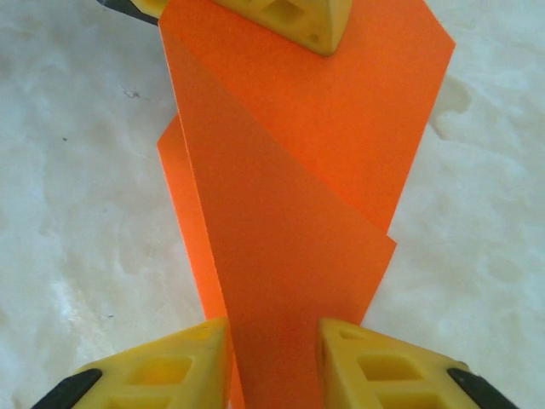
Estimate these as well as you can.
Estimate depth: the paper near [298, 196].
Answer:
4.0 inches.
Quick one: depth of pixel [76, 72]?
Answer:
Maybe 6.0 inches.
Give me the depth of pixel [276, 253].
Answer:
3.8 inches, roughly.
Pixel [406, 135] vs pixel [298, 329], which is nearer the lens?
Answer:
Pixel [298, 329] sits closer.
Determine whether pixel [124, 22] or pixel [522, 148] is closer to the camera.
Answer:
Pixel [522, 148] is nearer the lens.
What is the depth value of pixel [295, 233]?
Answer:
Depth: 3.9 inches.
Not the pixel distance, the real one: how far is pixel [76, 72] from the paper near [298, 196]?
Answer:
4.9 inches or so.
